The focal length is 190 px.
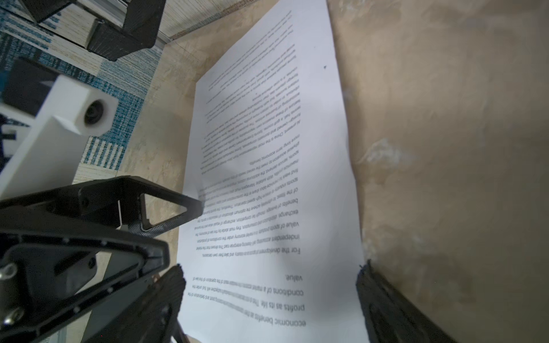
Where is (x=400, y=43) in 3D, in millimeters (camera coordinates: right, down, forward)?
(78, -71, 116)

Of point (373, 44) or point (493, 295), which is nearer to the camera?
point (493, 295)

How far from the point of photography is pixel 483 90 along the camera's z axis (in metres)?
0.09

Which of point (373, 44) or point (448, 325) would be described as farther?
point (373, 44)

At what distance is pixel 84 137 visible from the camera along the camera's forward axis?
0.15 metres

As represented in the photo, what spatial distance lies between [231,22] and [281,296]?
32.1 centimetres

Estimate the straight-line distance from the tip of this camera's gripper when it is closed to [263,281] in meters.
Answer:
0.05

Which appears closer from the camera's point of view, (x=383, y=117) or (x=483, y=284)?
(x=483, y=284)

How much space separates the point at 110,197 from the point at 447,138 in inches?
9.88

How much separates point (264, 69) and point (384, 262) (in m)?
0.18

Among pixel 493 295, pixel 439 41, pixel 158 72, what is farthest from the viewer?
pixel 158 72

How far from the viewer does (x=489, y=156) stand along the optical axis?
0.08m

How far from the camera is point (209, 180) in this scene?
21.4cm

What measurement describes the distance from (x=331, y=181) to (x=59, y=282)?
170 millimetres

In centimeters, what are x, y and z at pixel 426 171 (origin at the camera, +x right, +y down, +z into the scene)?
(7.5, 0.1, 9.4)

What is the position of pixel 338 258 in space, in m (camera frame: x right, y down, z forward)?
(0.038, 0.047, 0.110)

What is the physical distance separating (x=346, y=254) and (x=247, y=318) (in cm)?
8.8

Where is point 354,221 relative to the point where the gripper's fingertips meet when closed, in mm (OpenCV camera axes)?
(48, -23, 15)

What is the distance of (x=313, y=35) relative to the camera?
16.3 centimetres

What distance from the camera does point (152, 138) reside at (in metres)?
0.39

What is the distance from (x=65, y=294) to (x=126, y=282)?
3.6 centimetres

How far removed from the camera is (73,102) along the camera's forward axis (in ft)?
0.42

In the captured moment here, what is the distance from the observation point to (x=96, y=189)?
16.0 centimetres

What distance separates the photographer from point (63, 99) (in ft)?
0.41

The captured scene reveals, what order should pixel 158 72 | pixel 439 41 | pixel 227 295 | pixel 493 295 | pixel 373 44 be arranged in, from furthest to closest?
pixel 158 72
pixel 227 295
pixel 373 44
pixel 439 41
pixel 493 295

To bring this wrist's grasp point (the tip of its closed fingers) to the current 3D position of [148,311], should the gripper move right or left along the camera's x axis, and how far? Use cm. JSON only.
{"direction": "left", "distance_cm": 4.2}

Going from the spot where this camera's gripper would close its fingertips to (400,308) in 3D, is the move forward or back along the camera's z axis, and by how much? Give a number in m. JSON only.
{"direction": "back", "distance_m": 0.027}
